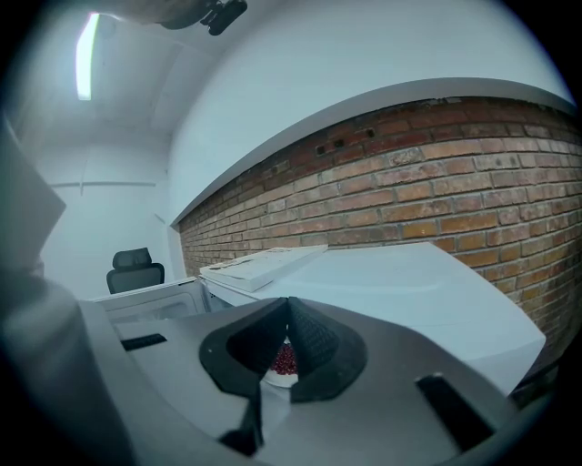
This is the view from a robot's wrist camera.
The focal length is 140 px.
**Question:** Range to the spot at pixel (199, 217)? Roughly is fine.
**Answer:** 121 centimetres

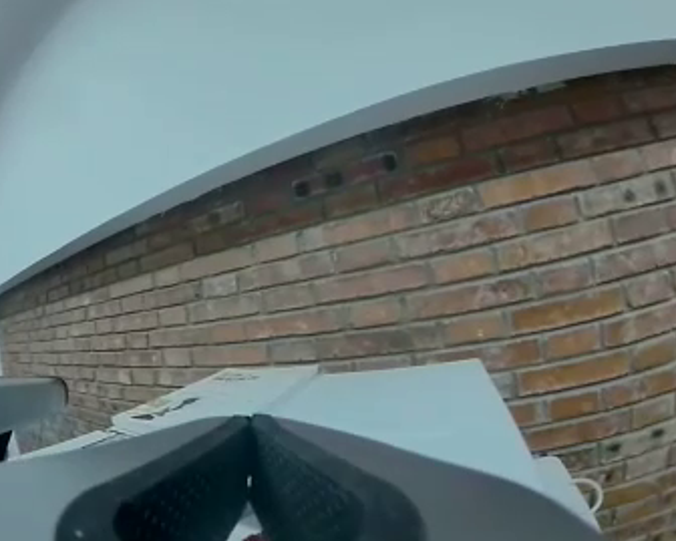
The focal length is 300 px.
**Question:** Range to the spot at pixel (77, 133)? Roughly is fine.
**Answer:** 66 centimetres

